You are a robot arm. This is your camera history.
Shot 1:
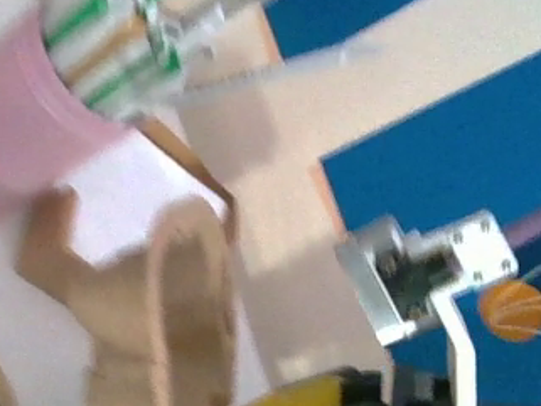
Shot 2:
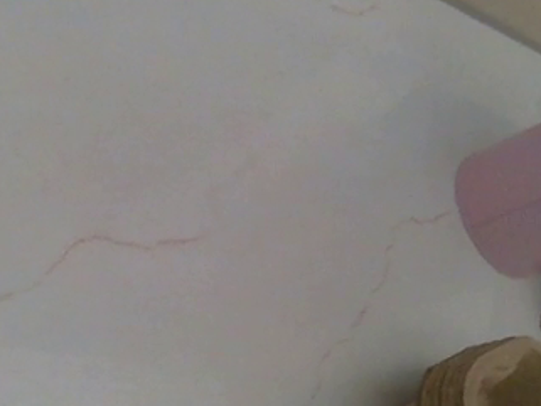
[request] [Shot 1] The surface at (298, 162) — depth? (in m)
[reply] The camera is 0.812 m from the surface at (298, 162).
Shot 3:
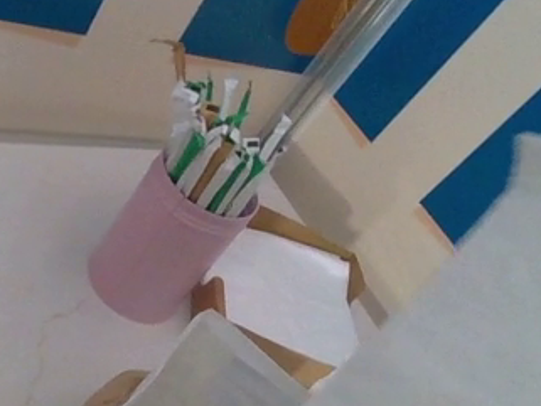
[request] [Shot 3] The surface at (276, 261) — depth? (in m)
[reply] Maybe 0.800 m.
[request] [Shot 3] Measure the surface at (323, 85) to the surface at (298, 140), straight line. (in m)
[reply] About 0.095 m, straight-line.
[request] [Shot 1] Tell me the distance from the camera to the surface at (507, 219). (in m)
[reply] Estimated at 0.703 m.
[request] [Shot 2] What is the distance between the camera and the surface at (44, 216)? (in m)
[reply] It's roughly 0.307 m from the lens.
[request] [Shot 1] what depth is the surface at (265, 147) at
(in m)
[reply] Approximately 0.834 m.
